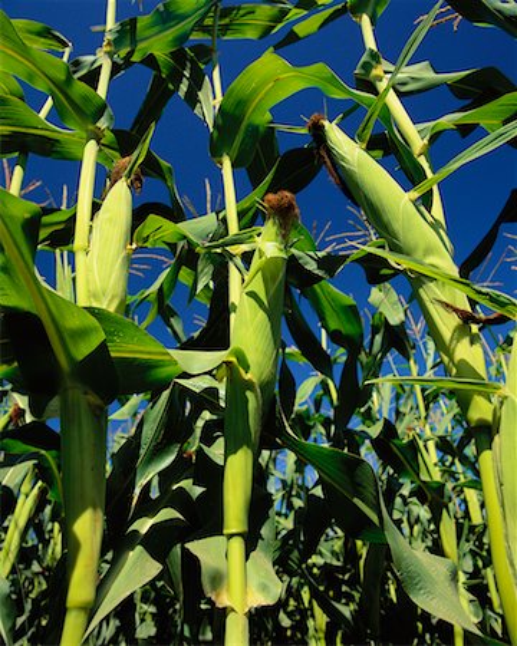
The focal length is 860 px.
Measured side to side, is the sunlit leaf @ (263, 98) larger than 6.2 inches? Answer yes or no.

no

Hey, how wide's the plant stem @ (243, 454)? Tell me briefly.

The estimated width of the plant stem @ (243, 454) is 1.0 inches.

